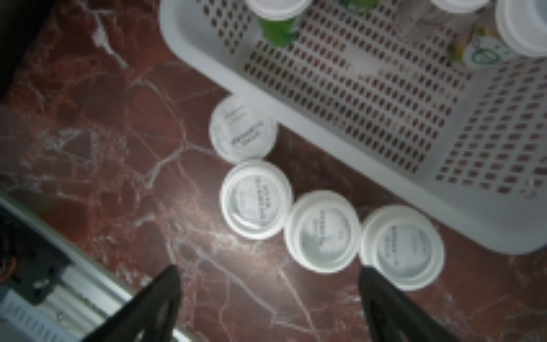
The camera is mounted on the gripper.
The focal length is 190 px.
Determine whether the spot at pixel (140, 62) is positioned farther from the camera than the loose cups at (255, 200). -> yes
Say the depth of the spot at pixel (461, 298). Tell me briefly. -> Roughly 24.7cm from the viewpoint.
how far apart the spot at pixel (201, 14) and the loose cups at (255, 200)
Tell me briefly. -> 17.1cm or so.
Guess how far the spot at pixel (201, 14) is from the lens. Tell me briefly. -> Depth: 17.9cm.
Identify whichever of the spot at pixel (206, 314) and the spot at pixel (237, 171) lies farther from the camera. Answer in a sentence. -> The spot at pixel (206, 314) is further away.
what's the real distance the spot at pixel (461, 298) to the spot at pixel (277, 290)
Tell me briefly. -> Straight line: 23.8cm.
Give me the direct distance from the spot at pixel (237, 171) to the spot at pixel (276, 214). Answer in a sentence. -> My estimate is 5.5cm.
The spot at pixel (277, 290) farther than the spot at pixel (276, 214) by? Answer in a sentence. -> The spot at pixel (277, 290) is 7.2cm farther back.
